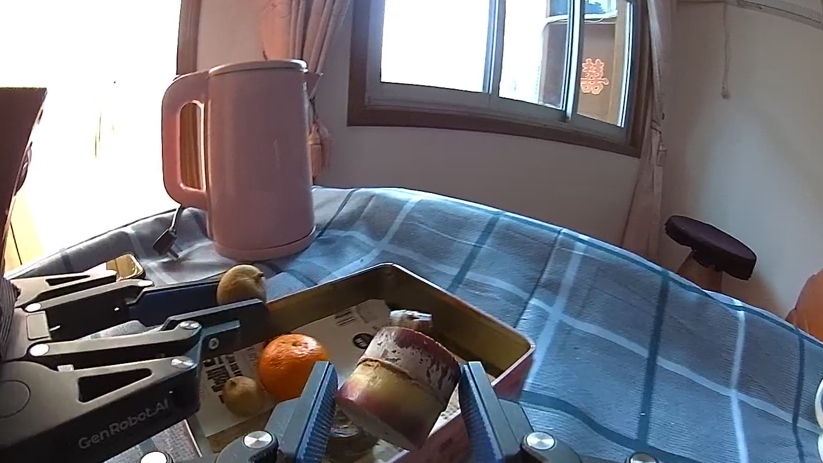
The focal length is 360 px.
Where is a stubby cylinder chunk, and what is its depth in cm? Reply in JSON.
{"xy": [402, 382], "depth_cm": 10.4}
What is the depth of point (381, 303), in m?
0.319
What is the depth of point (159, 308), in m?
0.145
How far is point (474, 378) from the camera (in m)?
0.107
